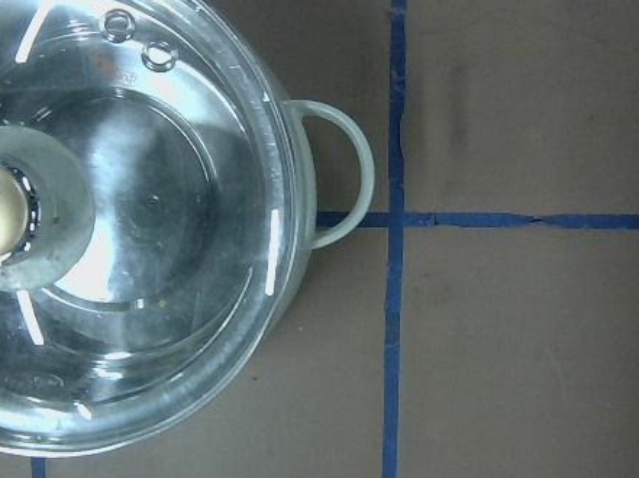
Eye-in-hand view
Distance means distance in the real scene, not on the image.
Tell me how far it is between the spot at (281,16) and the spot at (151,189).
14.6 centimeters
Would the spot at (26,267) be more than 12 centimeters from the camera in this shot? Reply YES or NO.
YES
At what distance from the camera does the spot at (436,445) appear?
45.1 centimeters
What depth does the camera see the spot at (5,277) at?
27.5 centimeters
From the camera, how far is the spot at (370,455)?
45.3 centimeters
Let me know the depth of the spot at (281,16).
43.6 centimeters
